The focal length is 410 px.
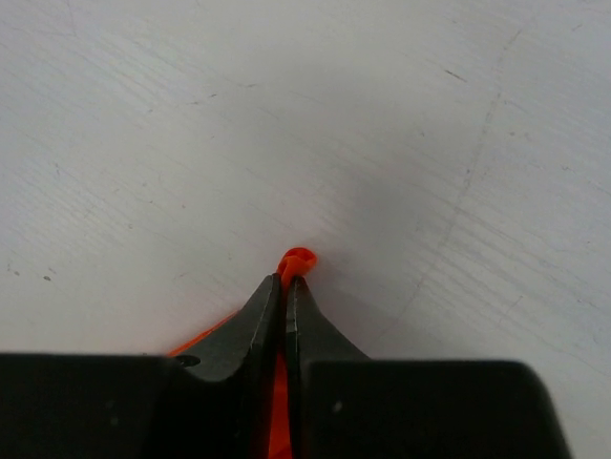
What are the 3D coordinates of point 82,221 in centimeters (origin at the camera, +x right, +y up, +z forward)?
(-9.2, 0.3, 16.7)

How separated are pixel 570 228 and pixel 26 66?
216 millimetres

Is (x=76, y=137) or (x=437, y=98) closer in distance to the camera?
(x=437, y=98)

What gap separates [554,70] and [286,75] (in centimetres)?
9.0

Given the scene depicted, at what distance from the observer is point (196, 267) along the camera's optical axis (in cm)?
15.9

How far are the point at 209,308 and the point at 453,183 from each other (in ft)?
0.331

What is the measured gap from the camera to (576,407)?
13.6 centimetres

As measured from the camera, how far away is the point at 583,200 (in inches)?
5.28

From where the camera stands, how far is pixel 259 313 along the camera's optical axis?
10.6cm

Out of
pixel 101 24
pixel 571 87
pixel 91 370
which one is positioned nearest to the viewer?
pixel 91 370

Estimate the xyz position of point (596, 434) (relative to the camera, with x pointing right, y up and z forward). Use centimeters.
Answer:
(9.8, -6.9, 13.6)

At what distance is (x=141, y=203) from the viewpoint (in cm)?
16.2

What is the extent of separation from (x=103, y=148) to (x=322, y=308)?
108 millimetres

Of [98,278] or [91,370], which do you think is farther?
[98,278]

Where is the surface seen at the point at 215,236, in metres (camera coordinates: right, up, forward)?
(-0.034, -0.003, 0.157)

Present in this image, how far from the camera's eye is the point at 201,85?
0.156 metres

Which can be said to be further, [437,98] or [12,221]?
[12,221]

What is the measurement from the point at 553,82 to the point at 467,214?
5.0 cm

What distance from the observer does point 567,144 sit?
0.440ft

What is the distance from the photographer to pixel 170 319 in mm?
162

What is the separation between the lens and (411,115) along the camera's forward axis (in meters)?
0.143

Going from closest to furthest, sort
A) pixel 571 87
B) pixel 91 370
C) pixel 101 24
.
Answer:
pixel 91 370, pixel 571 87, pixel 101 24

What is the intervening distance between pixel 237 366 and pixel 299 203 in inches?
3.44
